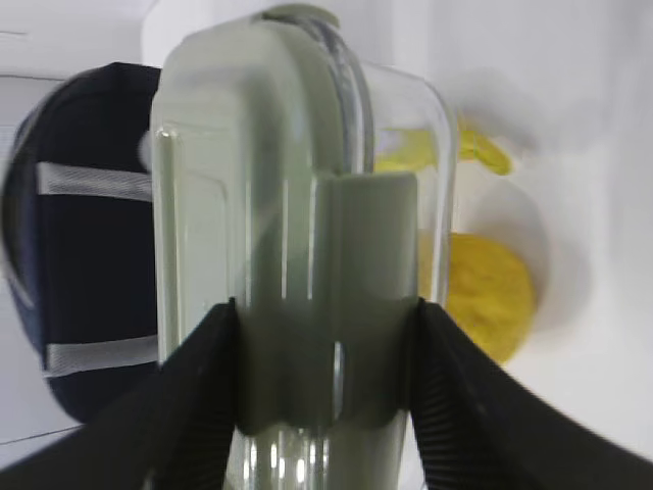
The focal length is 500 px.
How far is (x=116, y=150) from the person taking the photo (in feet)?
1.091

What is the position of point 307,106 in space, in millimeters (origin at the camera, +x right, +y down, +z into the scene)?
(-4, -22, 92)

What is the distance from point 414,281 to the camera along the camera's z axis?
106mm

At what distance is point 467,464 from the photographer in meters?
0.074

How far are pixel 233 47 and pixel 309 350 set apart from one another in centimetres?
6.6

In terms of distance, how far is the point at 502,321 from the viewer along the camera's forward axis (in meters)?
0.227

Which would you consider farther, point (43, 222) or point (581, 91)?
point (43, 222)

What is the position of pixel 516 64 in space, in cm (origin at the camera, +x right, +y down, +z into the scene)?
(9.4, -8.1, 25.3)

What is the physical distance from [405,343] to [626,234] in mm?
159

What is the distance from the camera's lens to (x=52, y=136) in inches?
12.08

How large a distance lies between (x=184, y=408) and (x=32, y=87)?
120.3 cm

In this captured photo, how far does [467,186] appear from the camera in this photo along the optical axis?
0.284m

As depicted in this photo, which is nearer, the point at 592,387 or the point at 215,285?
the point at 215,285

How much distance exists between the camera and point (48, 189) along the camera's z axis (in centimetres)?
30.2

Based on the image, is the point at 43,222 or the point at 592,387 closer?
the point at 592,387

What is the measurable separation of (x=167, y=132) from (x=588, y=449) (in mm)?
120

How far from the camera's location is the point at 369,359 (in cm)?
9.9

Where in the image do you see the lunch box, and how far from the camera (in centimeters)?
(295, 153), 9.4 centimeters
